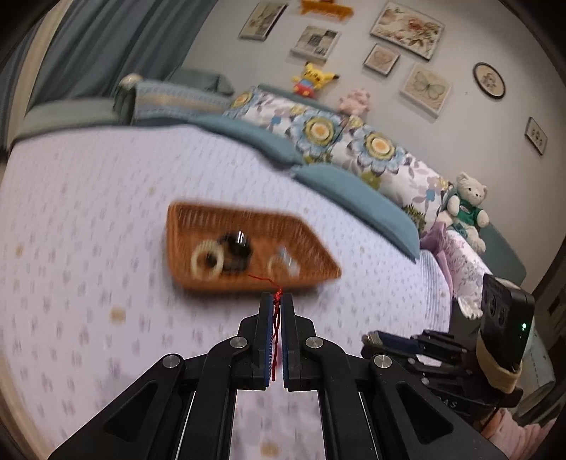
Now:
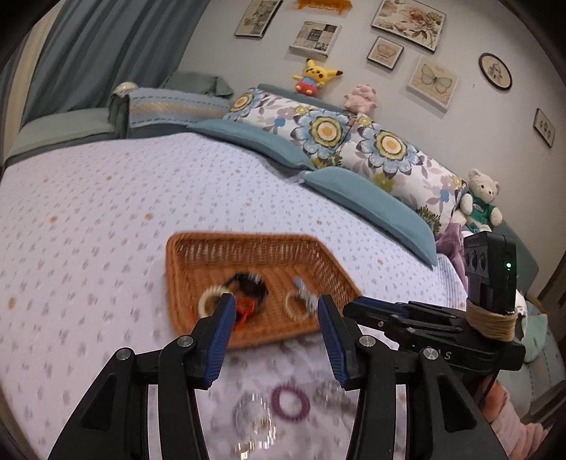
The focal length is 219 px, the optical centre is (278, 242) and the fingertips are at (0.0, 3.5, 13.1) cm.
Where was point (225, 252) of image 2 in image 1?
[217, 221]
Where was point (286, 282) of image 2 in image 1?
[270, 249]
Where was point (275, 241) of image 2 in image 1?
[262, 217]
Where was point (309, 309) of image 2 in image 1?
[289, 273]
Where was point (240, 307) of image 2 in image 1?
[227, 261]
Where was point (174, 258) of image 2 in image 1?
[174, 221]
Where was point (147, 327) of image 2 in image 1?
[144, 274]
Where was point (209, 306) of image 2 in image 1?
[200, 261]
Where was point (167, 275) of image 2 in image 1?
[167, 235]
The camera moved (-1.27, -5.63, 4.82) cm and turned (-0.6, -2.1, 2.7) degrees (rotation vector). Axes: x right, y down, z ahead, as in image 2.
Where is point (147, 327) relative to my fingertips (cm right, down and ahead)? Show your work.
Same point in image 1: (144, 274)
Lens distortion: too large to triangulate
Estimated depth ≈ 22.4 cm
Right of the camera ≈ -16.4 cm
Down from the camera ≈ 10.7 cm
From the fingertips = (right, down, depth) - fingertips = (-16.4, 10.7, 22.4) - (0.0, 3.5, 13.1) = (-16.4, 7.2, 9.3) cm
Is that point where the fingertips would close? no
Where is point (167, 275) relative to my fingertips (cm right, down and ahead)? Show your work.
Same point in image 1: (167, 235)
Lens distortion: too large to triangulate
Estimated depth ≈ 24.2 cm
Right of the camera ≈ -13.6 cm
Down from the camera ≈ 4.1 cm
From the fingertips = (right, down, depth) - fingertips = (-13.6, 4.1, 24.2) - (0.0, 3.5, 13.1) = (-13.6, 0.6, 11.1) cm
Is that point where the fingertips would close? no
